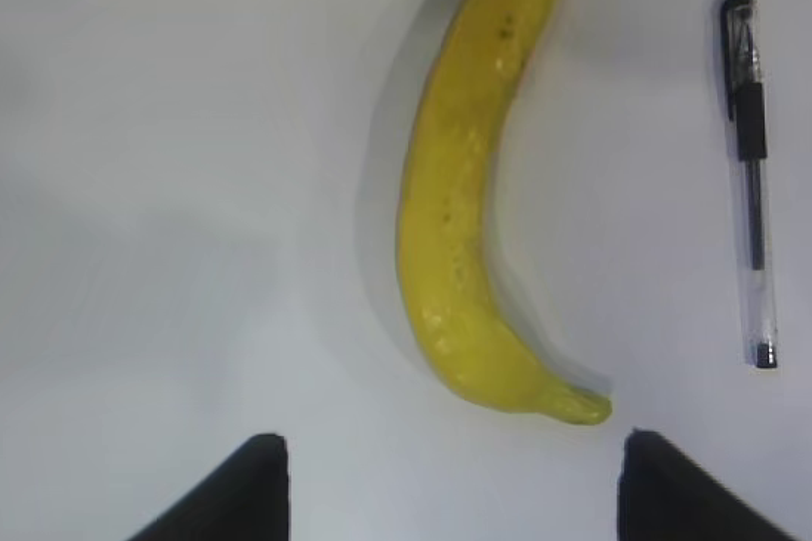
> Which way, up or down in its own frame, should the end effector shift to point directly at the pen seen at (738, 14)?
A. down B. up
B
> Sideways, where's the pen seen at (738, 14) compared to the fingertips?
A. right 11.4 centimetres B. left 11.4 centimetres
A
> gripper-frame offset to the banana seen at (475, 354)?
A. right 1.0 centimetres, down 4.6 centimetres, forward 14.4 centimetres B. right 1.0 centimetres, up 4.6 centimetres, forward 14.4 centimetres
A
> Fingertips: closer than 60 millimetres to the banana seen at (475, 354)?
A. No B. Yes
A
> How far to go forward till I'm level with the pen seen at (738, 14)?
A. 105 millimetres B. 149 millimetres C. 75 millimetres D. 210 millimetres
D
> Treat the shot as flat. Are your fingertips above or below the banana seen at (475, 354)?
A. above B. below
B
